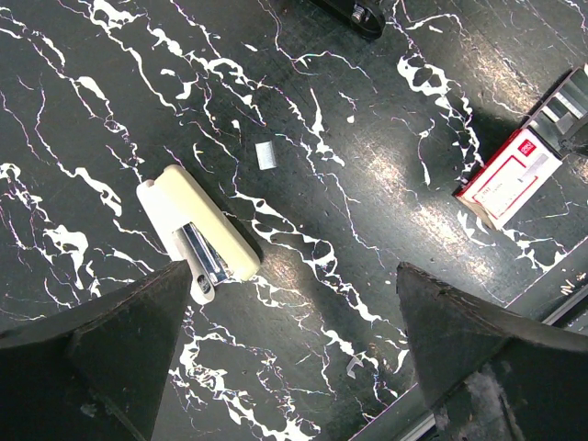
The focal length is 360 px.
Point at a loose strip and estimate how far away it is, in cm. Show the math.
Pixel: (265, 153)
Edges: (263, 142), (268, 169)
Size in the image = √((268 − 263)² + (169 − 142)²) = 27 px
Real size ≈ 2.1 cm
Depth = focal length × real size / size in the image = 360 × 2.1 / 27 = 28.0 cm
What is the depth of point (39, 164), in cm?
29.6
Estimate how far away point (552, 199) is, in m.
0.277
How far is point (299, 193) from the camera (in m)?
0.287
